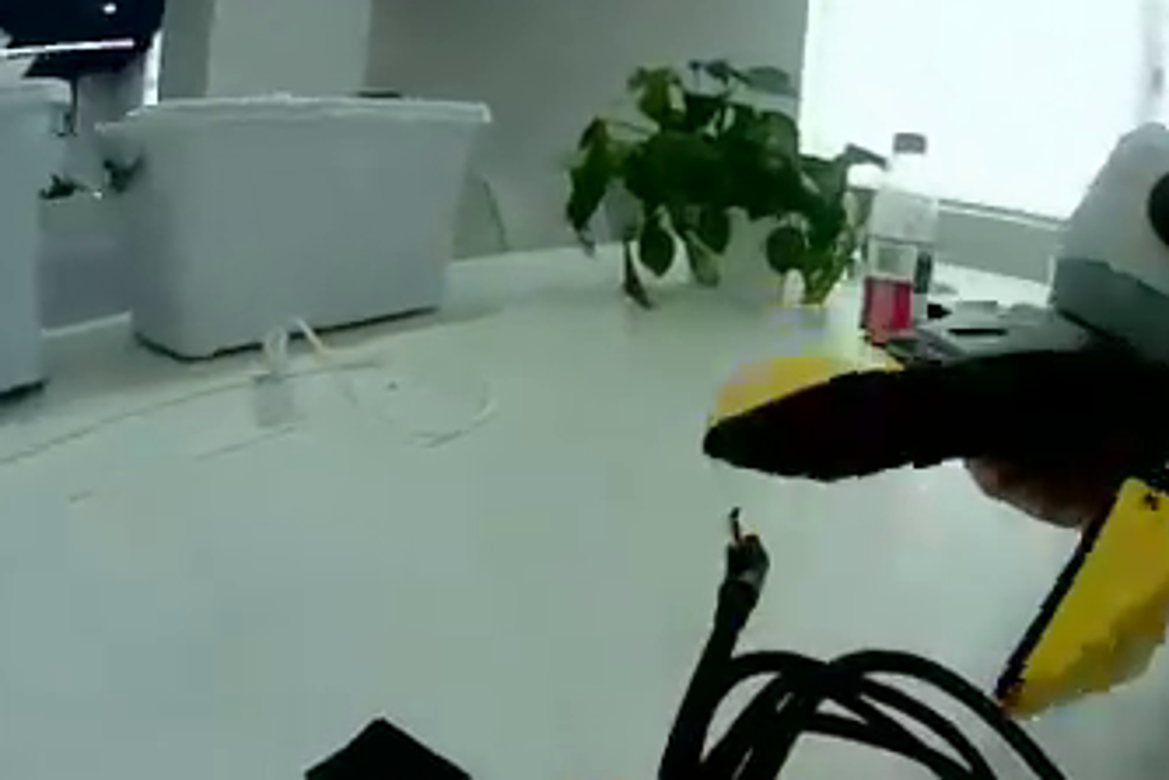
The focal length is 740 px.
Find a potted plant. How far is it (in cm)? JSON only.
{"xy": [705, 166], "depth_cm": 83.7}
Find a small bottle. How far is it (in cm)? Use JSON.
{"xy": [897, 236], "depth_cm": 62.7}
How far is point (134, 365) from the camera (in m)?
0.576
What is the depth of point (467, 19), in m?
3.217
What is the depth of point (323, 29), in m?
2.376
